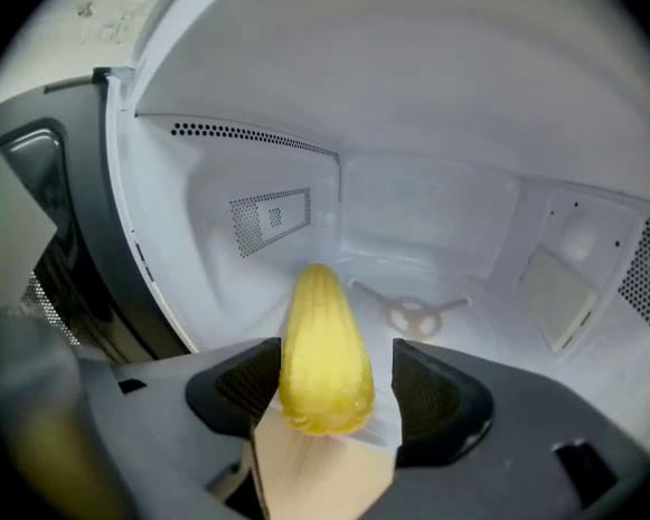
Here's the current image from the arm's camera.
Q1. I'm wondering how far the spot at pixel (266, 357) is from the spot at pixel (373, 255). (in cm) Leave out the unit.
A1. 26.6

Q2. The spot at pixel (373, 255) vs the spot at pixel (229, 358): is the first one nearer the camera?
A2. no

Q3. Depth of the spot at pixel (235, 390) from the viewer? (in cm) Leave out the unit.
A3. 5.2

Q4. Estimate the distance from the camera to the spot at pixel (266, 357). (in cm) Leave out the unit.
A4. 7.5

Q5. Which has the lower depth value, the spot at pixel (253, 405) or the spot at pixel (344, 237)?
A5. spot at pixel (253, 405)

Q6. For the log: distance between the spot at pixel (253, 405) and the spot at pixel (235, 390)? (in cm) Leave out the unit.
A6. 1.7

